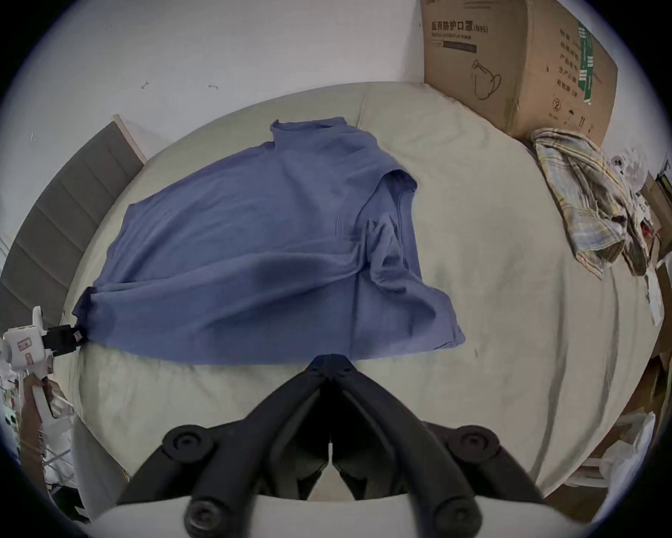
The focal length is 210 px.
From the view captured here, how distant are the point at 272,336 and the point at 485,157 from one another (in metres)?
0.41

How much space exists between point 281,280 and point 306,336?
5.4 cm

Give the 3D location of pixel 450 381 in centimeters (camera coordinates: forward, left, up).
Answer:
(12.7, -8.7, -8.5)

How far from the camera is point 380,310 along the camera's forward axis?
0.16 m

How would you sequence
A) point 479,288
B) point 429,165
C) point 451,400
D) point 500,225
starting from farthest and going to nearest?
1. point 429,165
2. point 500,225
3. point 479,288
4. point 451,400

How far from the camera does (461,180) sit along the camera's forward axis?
0.23 m

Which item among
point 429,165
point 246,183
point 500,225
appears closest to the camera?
point 500,225

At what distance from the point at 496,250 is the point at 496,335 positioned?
9.1 centimetres

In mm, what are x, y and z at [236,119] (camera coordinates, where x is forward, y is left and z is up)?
(579, 363, 553)

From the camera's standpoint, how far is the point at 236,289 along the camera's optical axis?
0.18 meters

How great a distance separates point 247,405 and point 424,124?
0.53 meters

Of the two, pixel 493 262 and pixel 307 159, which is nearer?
pixel 493 262

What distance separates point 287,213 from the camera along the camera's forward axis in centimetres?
23.6

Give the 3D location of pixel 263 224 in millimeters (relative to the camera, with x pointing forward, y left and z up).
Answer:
(234, 86, 52)

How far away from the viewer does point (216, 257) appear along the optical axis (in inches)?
8.61

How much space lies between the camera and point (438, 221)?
0.664ft

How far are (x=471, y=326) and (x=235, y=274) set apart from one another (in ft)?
0.71

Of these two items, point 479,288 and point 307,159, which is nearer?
point 479,288

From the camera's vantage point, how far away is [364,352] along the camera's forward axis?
148mm

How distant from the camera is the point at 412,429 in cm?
5.0

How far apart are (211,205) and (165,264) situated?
0.12m

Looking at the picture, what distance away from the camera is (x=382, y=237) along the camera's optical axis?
0.618ft

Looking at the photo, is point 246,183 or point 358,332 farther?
point 246,183
